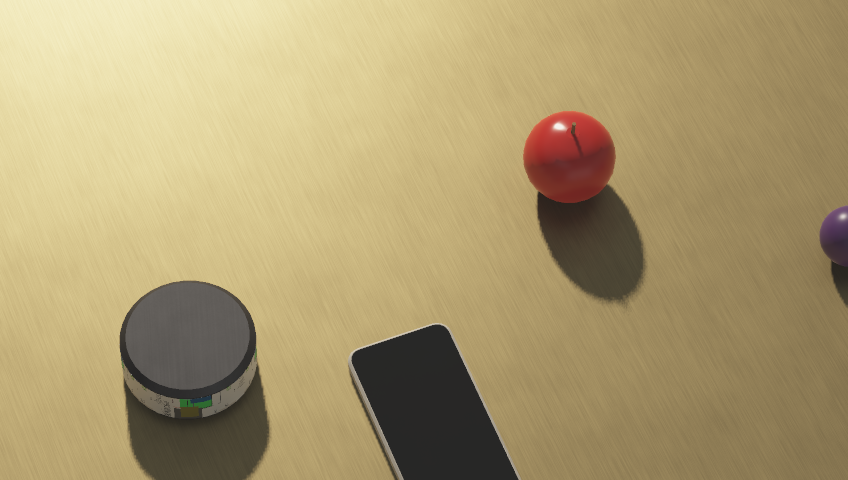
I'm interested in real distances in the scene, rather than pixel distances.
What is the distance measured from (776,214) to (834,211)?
4.8cm

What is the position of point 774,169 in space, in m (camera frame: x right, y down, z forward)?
(0.234, -0.047, 1.808)

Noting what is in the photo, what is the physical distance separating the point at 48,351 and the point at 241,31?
0.913 feet

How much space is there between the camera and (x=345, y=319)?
1735mm

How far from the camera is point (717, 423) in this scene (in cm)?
170.4

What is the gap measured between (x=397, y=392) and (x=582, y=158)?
19.6 cm

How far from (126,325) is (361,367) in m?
0.15

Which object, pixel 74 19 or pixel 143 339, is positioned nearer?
pixel 143 339

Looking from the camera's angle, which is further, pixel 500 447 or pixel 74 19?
pixel 74 19

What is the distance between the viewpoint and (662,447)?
169.4cm

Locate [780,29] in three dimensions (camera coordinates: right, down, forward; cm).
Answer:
(24.6, -14.5, 187.1)

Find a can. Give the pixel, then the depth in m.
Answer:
[188, 349], 1.679 m

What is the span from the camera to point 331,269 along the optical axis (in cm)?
175.5

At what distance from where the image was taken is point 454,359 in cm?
171.3

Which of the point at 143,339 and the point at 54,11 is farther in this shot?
the point at 54,11

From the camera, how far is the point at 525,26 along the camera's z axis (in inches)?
73.42

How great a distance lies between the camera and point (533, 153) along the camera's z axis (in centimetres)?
175.7

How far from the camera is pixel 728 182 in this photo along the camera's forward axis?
1.80 metres
